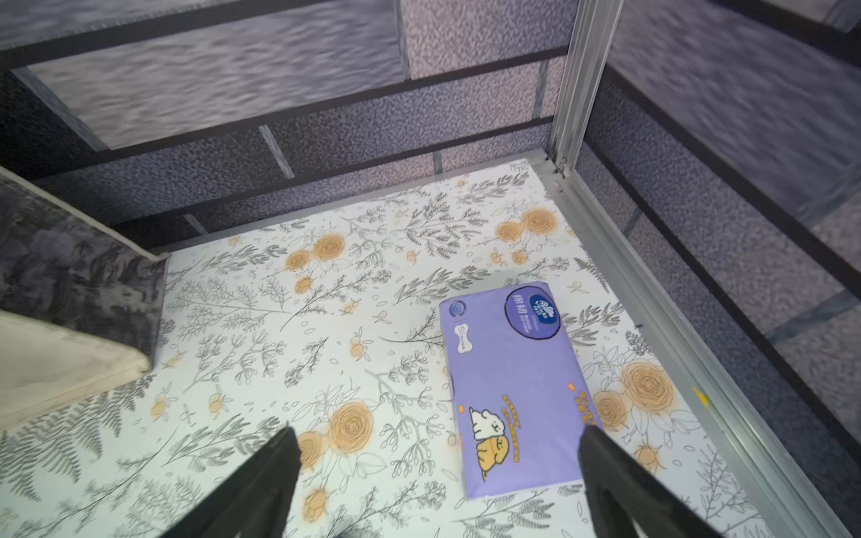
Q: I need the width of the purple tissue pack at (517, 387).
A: 9.4cm.
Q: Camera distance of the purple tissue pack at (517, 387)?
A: 21.0cm.
